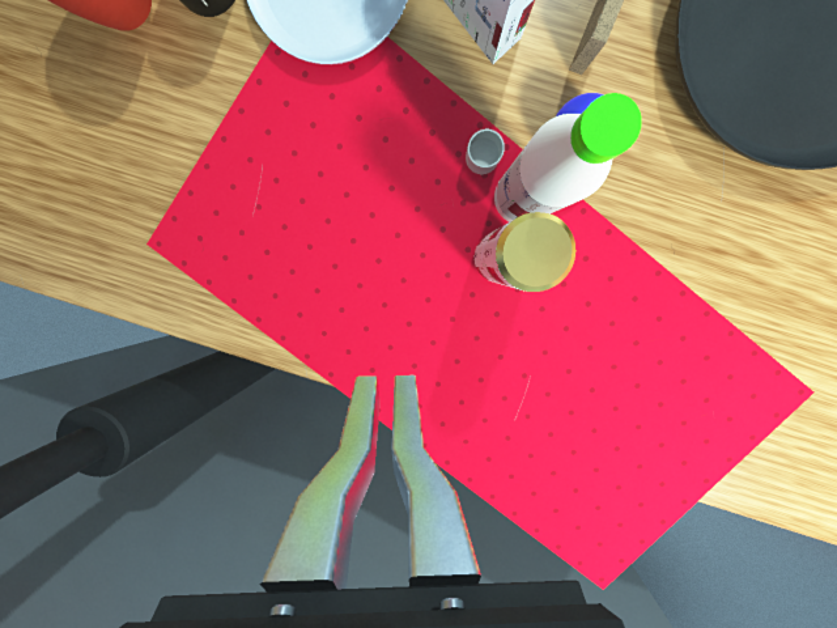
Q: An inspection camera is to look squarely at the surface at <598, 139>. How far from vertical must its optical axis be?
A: 0 degrees
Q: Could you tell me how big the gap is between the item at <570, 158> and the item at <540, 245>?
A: 1.1 centimetres
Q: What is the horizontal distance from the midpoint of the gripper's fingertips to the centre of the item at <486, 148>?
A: 17.0 centimetres
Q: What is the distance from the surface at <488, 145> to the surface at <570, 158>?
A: 16.0 centimetres
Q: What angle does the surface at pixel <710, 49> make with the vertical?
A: 90 degrees
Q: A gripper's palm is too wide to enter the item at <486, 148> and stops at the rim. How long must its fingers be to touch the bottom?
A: 1.8 centimetres
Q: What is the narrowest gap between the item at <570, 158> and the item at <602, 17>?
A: 9.7 centimetres
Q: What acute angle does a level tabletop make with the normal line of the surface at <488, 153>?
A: 90 degrees
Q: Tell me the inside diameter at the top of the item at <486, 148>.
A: 3.1 centimetres
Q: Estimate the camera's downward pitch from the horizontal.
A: 81 degrees
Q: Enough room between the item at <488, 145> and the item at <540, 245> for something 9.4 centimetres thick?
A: Nope
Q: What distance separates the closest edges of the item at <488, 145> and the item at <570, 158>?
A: 1.2 centimetres
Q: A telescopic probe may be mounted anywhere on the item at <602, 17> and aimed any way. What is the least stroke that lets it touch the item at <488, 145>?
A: 9.6 centimetres
